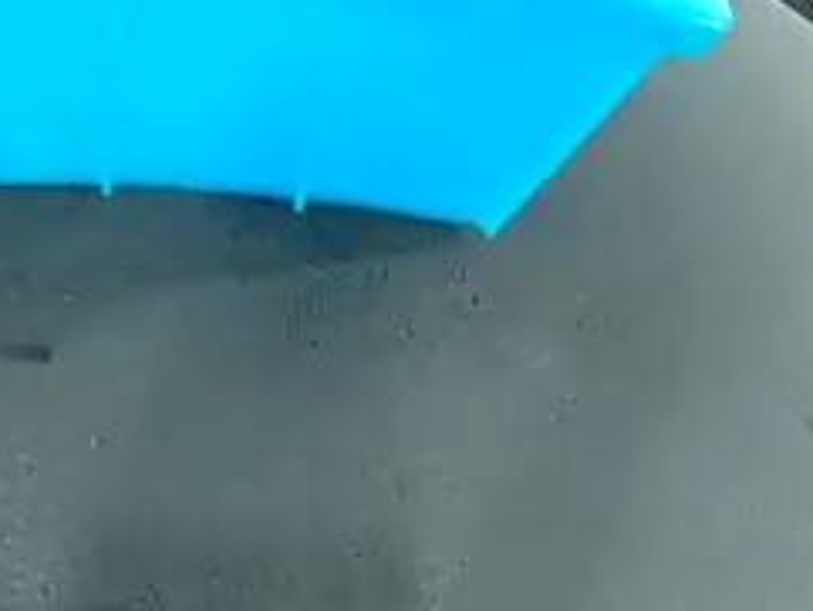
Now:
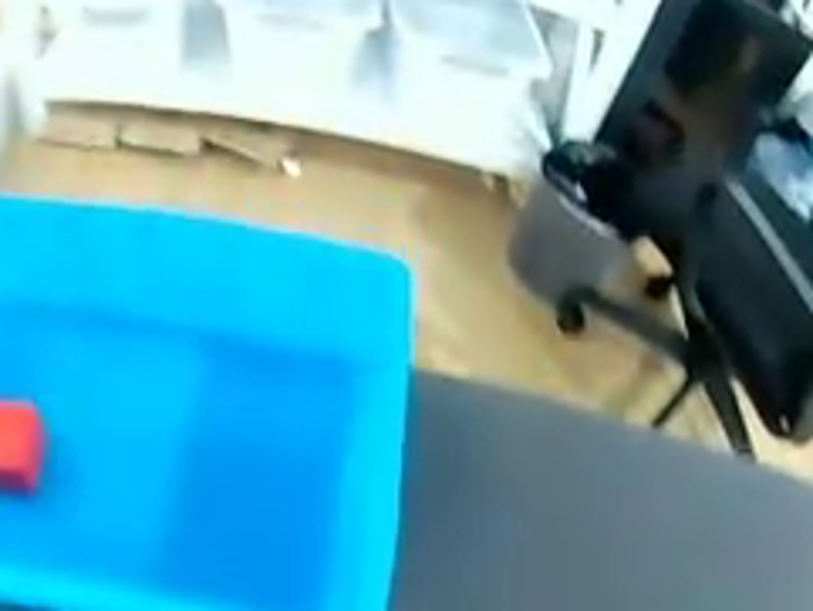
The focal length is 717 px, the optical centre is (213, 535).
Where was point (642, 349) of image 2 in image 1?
hidden
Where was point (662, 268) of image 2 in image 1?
hidden
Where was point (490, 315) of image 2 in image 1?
hidden
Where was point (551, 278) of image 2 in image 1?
out of view
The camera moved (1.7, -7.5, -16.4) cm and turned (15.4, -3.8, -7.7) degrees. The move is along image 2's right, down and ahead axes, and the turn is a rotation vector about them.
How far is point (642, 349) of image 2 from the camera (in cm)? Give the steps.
Match in image 1: hidden, so can't triangulate
Depth ≈ 119.5 cm
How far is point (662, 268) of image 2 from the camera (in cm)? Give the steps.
Match in image 1: hidden, so can't triangulate
Depth ≈ 123.4 cm
